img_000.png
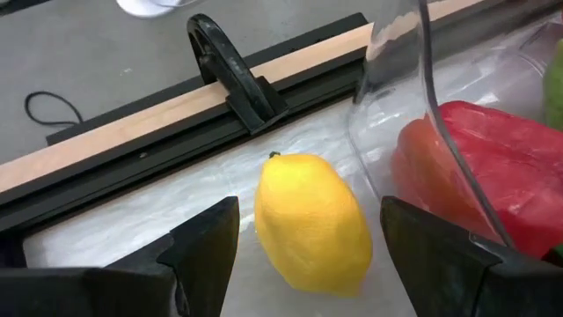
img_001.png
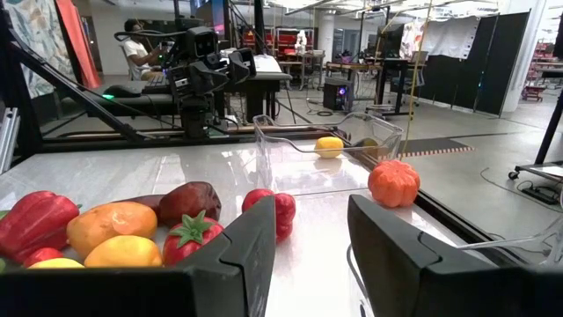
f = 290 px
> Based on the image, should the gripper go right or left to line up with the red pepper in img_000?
right
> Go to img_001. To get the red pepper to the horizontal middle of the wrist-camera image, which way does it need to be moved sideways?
right
